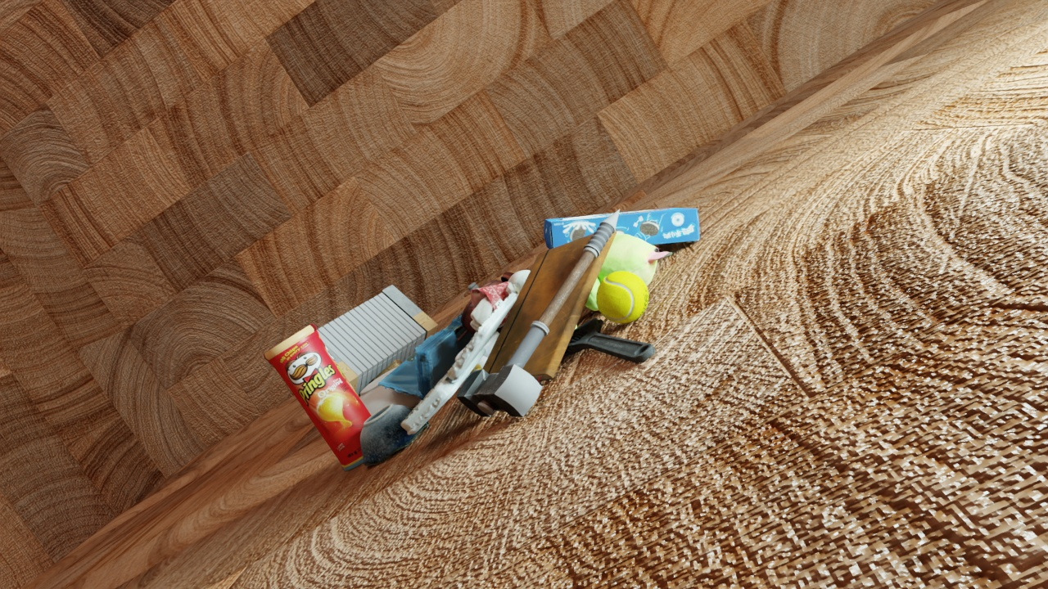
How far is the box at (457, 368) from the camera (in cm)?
100.4
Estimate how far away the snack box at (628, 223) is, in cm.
127.1
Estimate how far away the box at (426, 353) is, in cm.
133.9
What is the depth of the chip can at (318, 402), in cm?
113.4
